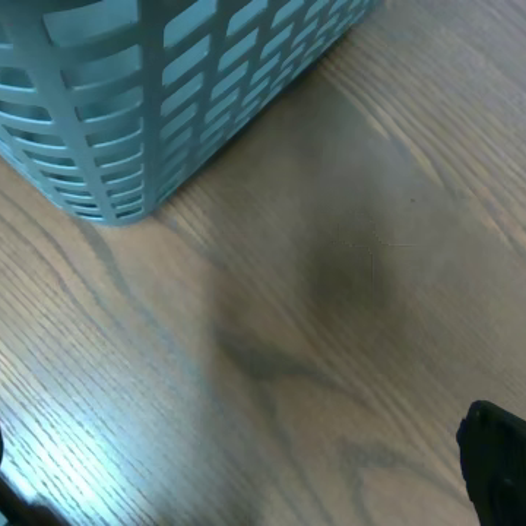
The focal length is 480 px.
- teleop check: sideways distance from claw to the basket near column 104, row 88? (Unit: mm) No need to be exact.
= 41 to the left
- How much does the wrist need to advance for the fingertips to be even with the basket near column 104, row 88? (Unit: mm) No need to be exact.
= 96
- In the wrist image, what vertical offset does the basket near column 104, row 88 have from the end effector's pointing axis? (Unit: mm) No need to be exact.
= 55 up
